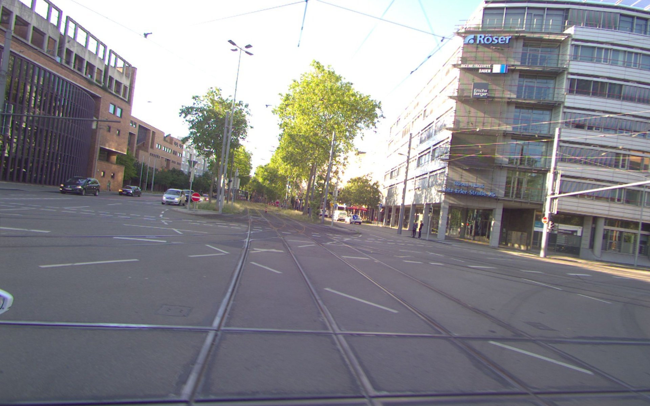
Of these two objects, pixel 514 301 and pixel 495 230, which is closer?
pixel 514 301

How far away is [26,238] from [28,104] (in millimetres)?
35710

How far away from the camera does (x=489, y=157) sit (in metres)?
33.7

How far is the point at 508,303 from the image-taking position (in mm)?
7360

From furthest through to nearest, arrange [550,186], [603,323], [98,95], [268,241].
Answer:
1. [98,95]
2. [550,186]
3. [268,241]
4. [603,323]

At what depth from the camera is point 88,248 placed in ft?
24.2

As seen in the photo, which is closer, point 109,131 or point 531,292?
point 531,292

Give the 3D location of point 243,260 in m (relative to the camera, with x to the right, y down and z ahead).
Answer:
(-2.10, 1.18, 8.40)

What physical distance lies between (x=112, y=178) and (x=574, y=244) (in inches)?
2465

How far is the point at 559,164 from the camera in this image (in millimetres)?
32877

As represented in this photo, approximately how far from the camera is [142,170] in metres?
76.9

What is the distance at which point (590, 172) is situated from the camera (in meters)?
32.7

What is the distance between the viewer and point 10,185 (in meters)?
30.3

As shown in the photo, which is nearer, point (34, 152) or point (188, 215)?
point (188, 215)

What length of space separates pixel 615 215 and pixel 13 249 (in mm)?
43310

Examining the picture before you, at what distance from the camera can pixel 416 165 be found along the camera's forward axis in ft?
158

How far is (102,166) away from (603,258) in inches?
2520

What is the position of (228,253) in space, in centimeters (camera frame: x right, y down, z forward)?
(-268, 110, 916)

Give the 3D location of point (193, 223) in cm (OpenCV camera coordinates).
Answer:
(-651, 56, 1640)

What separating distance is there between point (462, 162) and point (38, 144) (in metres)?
43.8

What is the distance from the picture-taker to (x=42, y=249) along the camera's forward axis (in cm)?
666

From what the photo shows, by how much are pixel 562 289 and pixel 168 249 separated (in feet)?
39.5

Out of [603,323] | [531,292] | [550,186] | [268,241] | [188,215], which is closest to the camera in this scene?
[603,323]
